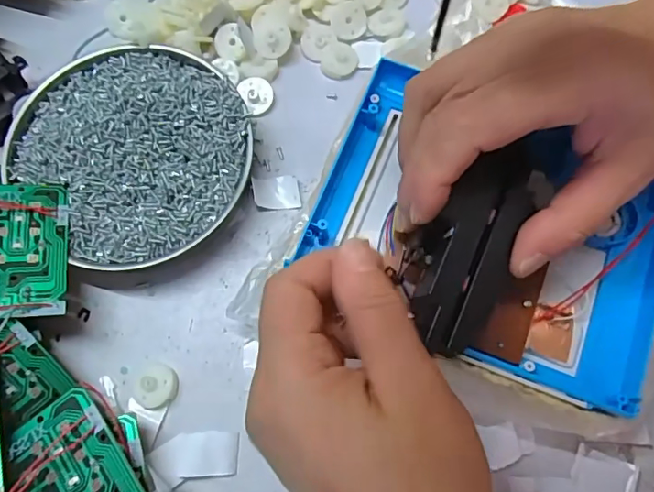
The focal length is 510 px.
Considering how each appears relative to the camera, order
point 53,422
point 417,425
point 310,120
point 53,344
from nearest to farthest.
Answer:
point 417,425 → point 53,422 → point 53,344 → point 310,120

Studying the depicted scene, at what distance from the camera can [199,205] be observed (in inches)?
10.93

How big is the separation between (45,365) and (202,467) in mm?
91

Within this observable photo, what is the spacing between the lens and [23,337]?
0.791 ft

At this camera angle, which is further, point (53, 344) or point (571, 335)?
point (53, 344)

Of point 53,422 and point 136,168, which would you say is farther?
point 136,168

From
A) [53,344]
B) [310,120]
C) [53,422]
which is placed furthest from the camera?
[310,120]

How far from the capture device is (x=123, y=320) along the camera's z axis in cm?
27.6

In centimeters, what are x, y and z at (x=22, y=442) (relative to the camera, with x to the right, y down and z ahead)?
(-13.6, 8.8, 22.3)

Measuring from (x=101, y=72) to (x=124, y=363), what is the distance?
0.558 ft

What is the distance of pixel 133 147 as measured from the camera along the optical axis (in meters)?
0.28

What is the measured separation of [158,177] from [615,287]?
24.3 centimetres

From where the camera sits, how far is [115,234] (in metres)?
0.27

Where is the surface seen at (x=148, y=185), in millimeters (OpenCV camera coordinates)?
(-98, -33, 280)

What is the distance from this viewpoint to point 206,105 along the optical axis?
0.28 metres

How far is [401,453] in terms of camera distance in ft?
0.48

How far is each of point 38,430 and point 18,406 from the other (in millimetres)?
20

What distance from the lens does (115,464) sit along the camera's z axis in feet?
0.71

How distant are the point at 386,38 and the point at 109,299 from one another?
0.759 feet

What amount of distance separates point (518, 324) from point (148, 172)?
206 millimetres

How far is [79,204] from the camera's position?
271 millimetres

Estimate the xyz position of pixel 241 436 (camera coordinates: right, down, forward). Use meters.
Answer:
(-0.043, 0.097, 0.257)

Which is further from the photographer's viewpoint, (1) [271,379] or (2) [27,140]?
(2) [27,140]
